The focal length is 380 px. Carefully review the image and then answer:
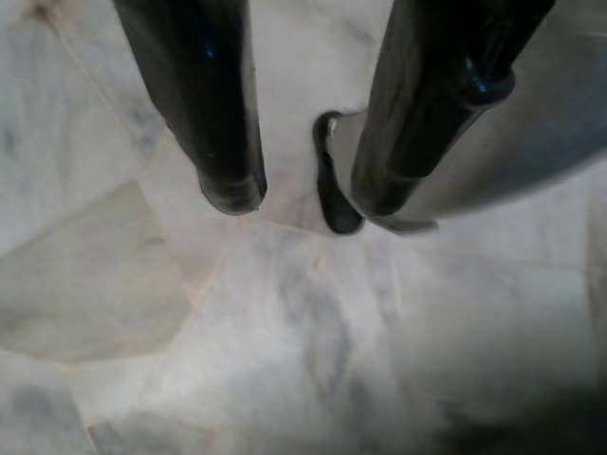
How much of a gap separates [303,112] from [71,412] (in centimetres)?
57.8

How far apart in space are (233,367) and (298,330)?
0.113 metres

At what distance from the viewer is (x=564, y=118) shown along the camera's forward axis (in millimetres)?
143

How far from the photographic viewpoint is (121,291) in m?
0.572

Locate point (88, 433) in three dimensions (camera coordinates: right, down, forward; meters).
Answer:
(-0.327, 0.314, 0.564)

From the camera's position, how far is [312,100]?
0.591 m

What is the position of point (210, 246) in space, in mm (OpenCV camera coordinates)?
(-147, 33, 580)

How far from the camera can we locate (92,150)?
575 millimetres

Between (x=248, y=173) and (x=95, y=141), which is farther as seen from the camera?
(x=95, y=141)

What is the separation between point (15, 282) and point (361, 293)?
0.528 metres

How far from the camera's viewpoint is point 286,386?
57.9 cm

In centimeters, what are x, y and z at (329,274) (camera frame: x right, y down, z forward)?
(3.7, 7.6, 58.8)

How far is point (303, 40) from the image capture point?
1.939ft

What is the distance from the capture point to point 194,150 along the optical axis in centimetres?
6.7

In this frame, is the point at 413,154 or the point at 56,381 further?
the point at 56,381

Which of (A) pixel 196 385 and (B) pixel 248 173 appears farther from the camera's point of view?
(A) pixel 196 385

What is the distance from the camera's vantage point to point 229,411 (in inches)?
22.54

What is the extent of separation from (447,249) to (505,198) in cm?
46.0

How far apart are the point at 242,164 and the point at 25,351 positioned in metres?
0.670

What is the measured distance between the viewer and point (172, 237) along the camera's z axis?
577 mm

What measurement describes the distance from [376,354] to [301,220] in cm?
24.1
